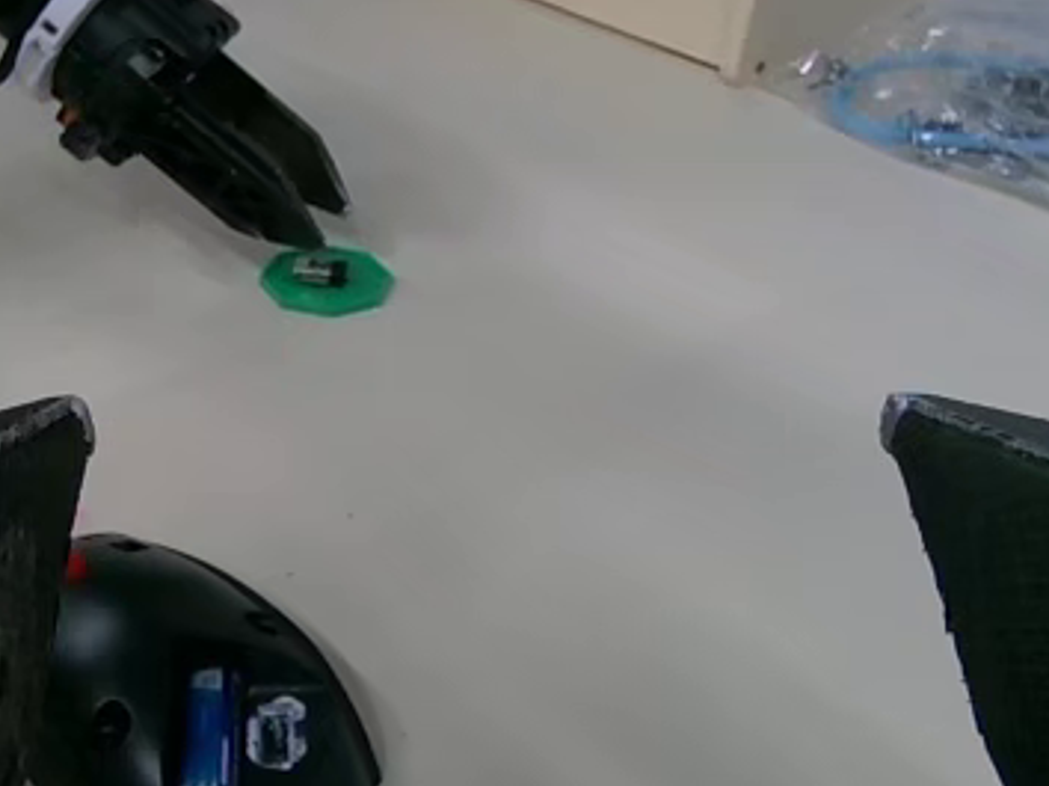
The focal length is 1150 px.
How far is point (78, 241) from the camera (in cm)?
43.8
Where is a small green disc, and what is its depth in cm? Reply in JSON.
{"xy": [333, 280], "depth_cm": 41.0}
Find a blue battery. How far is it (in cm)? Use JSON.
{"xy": [208, 778], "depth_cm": 21.3}
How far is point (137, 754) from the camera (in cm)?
21.4
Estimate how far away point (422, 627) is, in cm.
27.7
